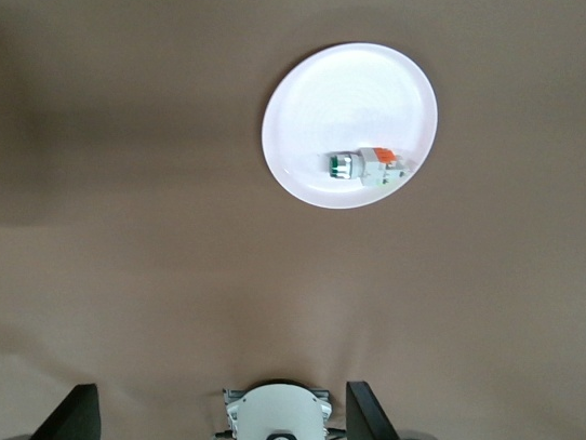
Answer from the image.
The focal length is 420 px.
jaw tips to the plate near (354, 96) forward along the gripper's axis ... 29 cm
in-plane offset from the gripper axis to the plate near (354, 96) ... right by 12 cm, then up by 17 cm
